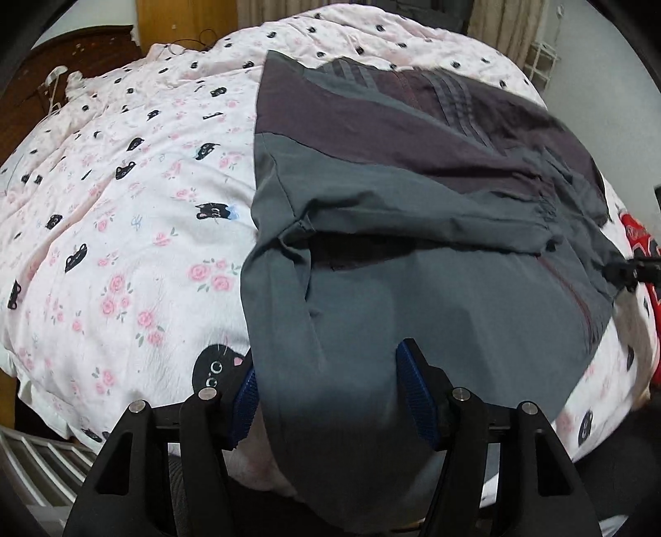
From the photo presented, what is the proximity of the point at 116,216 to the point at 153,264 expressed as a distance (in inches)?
3.45

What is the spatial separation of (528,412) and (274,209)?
13.5 cm

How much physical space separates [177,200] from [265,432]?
16.9 centimetres

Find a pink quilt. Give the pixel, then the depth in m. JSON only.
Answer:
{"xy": [123, 206], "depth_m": 0.160}

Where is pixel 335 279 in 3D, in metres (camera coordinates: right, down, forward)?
(0.002, -0.001, 0.127)

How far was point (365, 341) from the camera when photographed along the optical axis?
10.8cm

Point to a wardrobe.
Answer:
[186, 20]

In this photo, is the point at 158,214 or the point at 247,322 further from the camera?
the point at 158,214

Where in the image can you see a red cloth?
[636,235]

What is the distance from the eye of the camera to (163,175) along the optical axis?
0.609 feet

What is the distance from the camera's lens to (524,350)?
0.102 metres

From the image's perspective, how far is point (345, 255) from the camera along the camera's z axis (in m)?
0.135

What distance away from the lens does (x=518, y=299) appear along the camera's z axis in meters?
0.119

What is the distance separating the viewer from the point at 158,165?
7.84 inches

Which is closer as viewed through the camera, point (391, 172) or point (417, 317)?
point (417, 317)

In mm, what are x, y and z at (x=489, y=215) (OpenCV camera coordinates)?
(101, -41, 135)

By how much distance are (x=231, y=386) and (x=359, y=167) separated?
0.427 feet

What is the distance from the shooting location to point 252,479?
79 mm

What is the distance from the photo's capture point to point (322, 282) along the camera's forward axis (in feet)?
0.411

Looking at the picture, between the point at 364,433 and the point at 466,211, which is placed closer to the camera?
the point at 364,433
